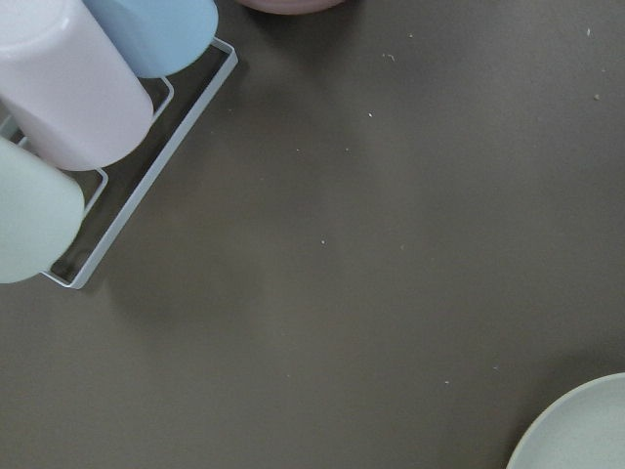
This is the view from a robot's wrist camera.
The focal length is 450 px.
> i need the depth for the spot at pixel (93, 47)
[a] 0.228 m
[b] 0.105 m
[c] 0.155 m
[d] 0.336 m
[a] 0.228 m
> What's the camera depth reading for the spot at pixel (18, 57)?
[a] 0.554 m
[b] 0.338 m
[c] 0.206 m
[c] 0.206 m
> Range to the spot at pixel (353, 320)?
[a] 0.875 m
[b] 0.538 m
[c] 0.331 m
[c] 0.331 m
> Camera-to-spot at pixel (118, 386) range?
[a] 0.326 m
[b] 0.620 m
[a] 0.326 m
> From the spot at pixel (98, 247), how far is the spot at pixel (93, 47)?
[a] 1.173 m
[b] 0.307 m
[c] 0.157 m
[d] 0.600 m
[c] 0.157 m
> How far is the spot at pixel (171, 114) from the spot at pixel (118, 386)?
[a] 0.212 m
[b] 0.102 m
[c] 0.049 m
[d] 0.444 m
[a] 0.212 m
